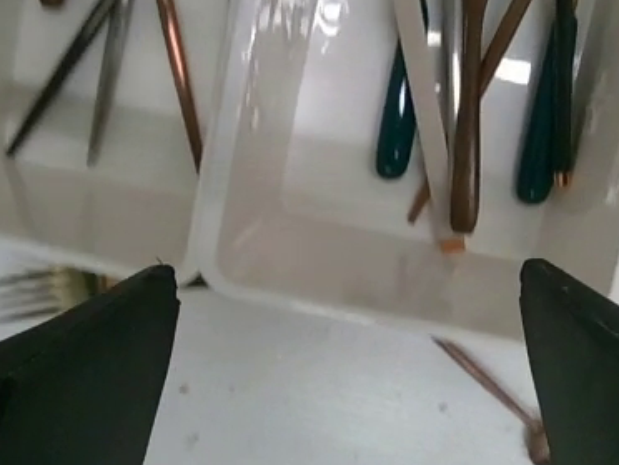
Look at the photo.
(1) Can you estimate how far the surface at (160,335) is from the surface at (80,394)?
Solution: About 3.7 centimetres apart.
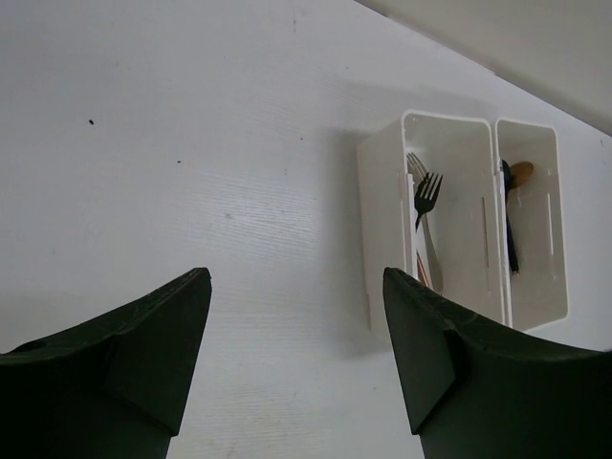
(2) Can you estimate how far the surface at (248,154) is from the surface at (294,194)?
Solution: About 6.6 centimetres apart.
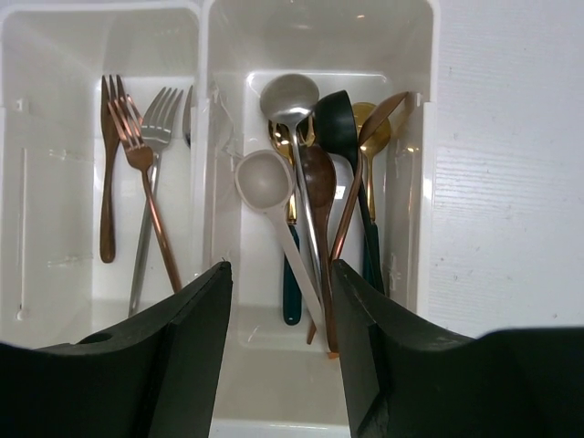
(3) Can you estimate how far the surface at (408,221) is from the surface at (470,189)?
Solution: About 10.1 centimetres apart.
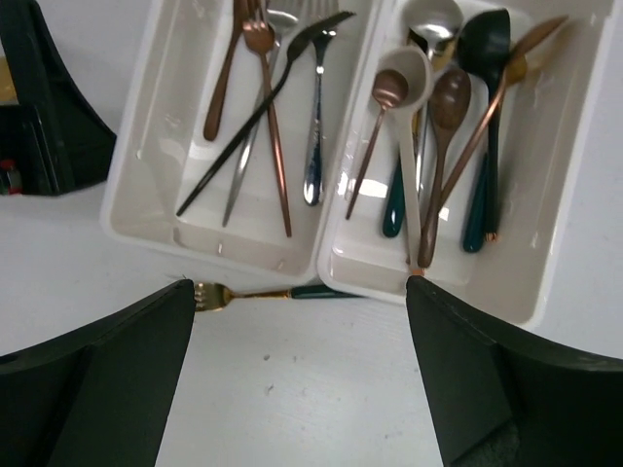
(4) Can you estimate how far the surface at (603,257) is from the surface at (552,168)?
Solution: About 13.4 centimetres apart.
